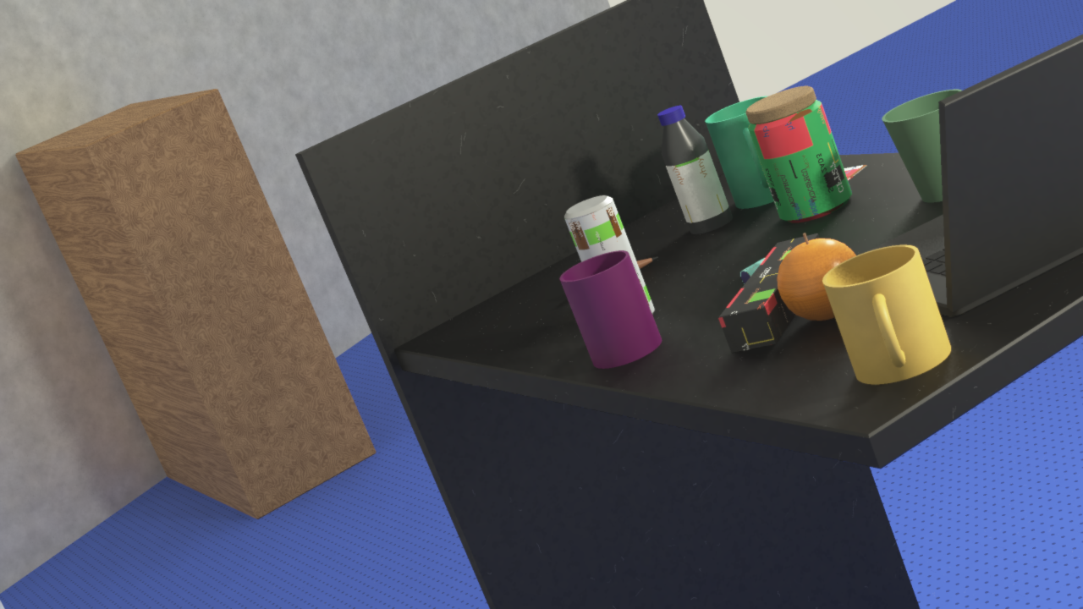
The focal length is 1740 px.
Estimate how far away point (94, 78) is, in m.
5.200
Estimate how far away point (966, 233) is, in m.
1.421
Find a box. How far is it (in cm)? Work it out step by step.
Pixel: (760, 304)
Edge pixels: (748, 280), (794, 316)
Span in the image = √((794 − 748)² + (316 − 280)²) = 58 px
Actual span ≈ 5.8 cm
Depth = focal length × actual span ÷ span in the image = 1740 × 5.8 ÷ 58 = 174.0 cm
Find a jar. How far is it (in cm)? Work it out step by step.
Pixel: (798, 155)
Edge pixels: (777, 93), (819, 216)
Span in the image = √((819 − 777)² + (216 − 93)²) = 130 px
Actual span ≈ 14.3 cm
Depth = focal length × actual span ÷ span in the image = 1740 × 14.3 ÷ 130 = 191.4 cm
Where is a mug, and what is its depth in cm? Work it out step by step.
Pixel: (887, 315)
Edge pixels: (840, 331), (934, 298)
Span in the image = √((934 − 840)² + (331 − 298)²) = 100 px
Actual span ≈ 7.9 cm
Depth = focal length × actual span ÷ span in the image = 1740 × 7.9 ÷ 100 = 137.5 cm
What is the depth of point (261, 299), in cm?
448.3
